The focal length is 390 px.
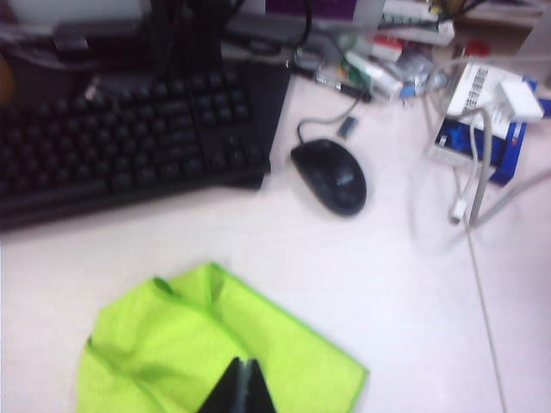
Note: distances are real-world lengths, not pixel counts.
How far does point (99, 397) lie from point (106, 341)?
46 millimetres

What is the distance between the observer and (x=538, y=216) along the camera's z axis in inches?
17.62

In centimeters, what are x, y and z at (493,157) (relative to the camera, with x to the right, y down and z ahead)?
(24.7, -5.8, 46.0)

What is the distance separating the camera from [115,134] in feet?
1.38

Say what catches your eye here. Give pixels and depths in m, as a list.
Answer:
- rag (207, 345): 0.330 m

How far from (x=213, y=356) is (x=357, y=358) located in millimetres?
130

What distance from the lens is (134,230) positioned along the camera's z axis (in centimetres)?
41.2

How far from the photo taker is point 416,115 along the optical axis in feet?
1.71

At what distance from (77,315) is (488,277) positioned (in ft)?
1.33

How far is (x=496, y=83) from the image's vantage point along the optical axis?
523 mm

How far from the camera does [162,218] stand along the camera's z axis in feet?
1.38

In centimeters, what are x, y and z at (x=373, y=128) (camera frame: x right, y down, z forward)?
(11.7, -10.2, 50.6)

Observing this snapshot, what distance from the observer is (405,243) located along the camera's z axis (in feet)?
1.38

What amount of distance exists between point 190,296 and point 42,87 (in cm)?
34.8

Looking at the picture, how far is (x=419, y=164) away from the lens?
0.48 meters
